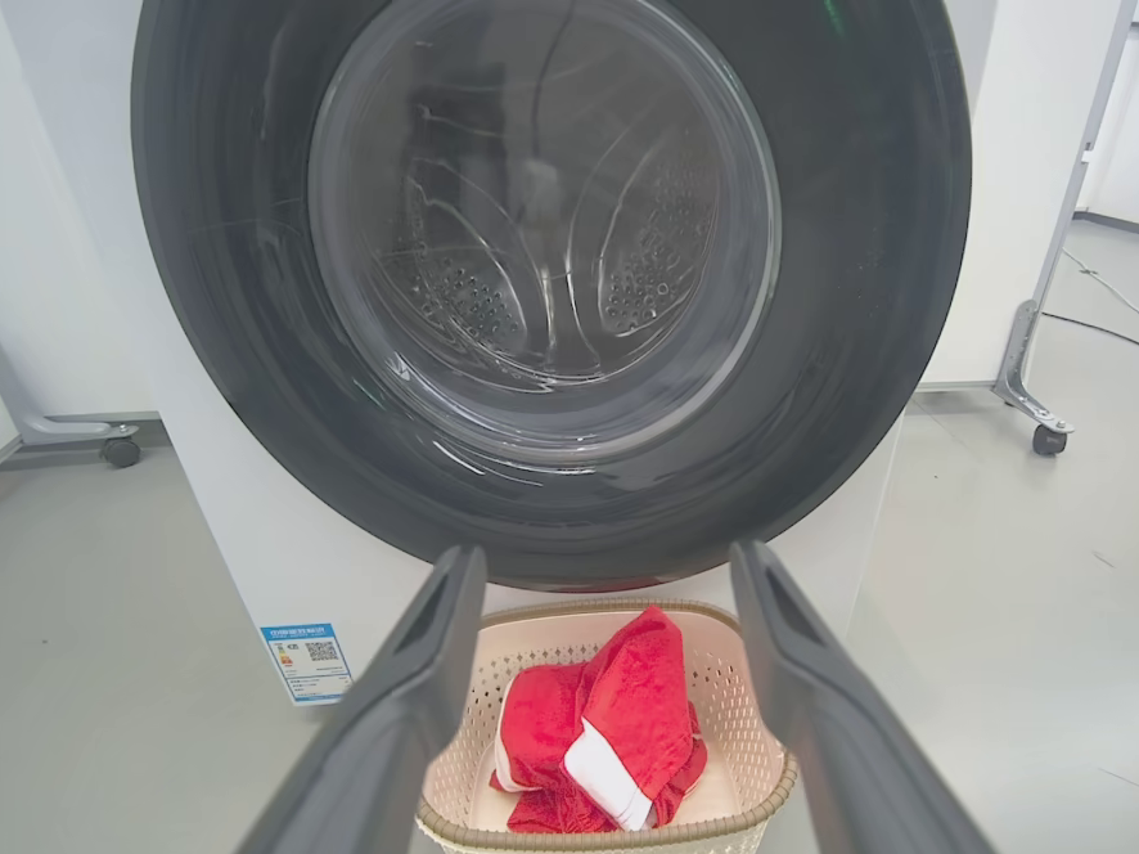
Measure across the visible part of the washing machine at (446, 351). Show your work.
Actual size ≈ 53.6 cm
Endpoints: (138, 351), (931, 351)
Size in the image = 931 − 138 = 793 px
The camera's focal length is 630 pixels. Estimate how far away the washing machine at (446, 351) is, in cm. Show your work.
Distance from the camera = focal length × actual size ÷ size in the image = 630 × 53.6 ÷ 793 = 42.6 cm
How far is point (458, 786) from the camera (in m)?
0.501
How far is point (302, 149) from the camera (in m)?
0.382
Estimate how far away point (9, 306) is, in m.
0.945
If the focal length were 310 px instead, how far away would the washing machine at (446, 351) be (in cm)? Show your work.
Distance from the camera = focal length × actual size ÷ size in the image = 310 × 53.6 ÷ 793 = 21.0 cm
